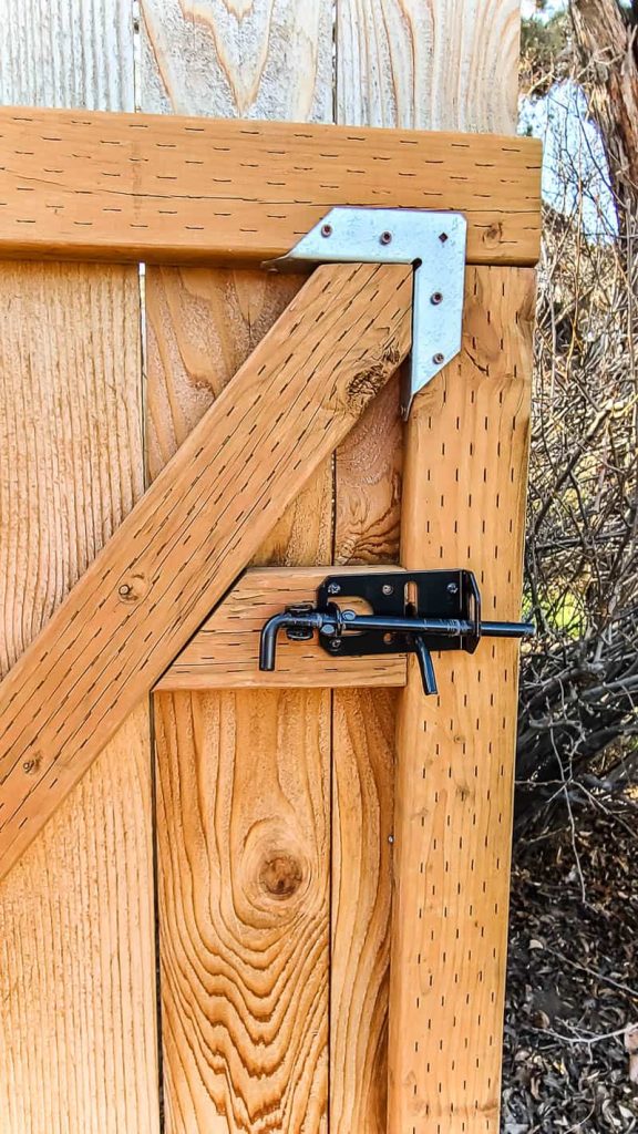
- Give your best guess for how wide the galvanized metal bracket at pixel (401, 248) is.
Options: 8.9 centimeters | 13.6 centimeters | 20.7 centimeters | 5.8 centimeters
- 13.6 centimeters
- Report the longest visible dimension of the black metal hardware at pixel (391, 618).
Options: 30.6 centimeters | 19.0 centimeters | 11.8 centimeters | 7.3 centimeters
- 19.0 centimeters
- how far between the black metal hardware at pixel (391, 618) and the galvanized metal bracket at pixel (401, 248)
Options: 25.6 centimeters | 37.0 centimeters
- 25.6 centimeters
